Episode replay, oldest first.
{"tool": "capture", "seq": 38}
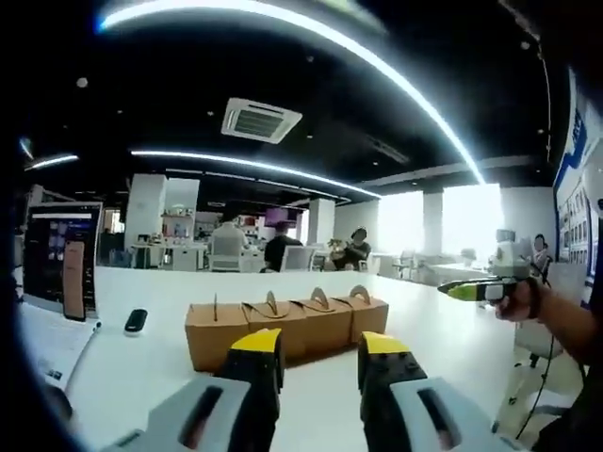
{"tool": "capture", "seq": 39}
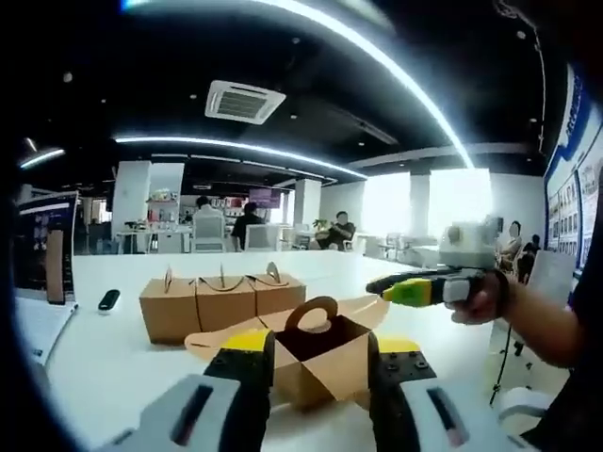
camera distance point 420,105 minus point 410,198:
-237 centimeters
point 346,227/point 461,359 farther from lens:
Point 346,227
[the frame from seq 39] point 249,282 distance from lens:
34 centimeters
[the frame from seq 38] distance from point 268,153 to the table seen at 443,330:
388 centimeters
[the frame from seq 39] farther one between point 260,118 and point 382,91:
Point 260,118
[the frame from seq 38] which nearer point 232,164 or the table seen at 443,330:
The table seen at 443,330
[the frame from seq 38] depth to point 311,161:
392 centimeters
